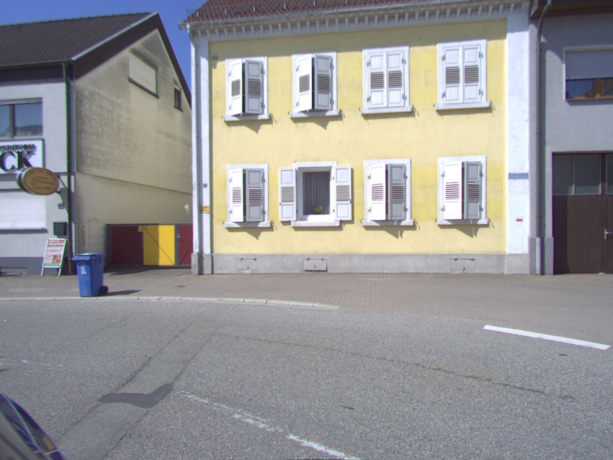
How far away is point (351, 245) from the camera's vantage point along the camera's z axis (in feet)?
35.5

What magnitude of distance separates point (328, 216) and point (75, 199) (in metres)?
7.95

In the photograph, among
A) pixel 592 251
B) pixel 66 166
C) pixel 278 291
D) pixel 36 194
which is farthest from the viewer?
pixel 66 166

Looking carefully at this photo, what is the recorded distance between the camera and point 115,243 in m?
13.5

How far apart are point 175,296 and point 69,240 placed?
584 cm

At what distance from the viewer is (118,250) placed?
13452 mm

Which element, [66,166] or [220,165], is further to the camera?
[66,166]

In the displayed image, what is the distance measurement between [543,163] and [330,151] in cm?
568

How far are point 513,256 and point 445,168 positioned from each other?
2.90 meters

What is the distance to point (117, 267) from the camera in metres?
13.5

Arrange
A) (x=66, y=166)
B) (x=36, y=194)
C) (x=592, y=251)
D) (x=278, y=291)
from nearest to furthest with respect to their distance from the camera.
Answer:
(x=278, y=291) < (x=592, y=251) < (x=36, y=194) < (x=66, y=166)

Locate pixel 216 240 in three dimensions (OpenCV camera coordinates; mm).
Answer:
(-2680, 297, 11598)

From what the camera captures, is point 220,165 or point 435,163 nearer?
point 435,163

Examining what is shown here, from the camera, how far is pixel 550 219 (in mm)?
9710

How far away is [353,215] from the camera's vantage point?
10.8 metres

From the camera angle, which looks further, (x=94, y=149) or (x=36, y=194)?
(x=94, y=149)

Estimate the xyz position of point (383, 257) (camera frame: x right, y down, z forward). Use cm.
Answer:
(217, 73, 1063)

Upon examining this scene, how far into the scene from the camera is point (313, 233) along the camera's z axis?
11.0 meters

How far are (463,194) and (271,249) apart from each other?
5.57 metres

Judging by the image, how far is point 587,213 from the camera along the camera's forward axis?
9.91 metres

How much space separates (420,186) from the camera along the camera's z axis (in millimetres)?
10459

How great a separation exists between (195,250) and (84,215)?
406 cm

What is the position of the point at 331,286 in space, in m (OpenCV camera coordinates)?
(0.63, 1.33, 9.26)
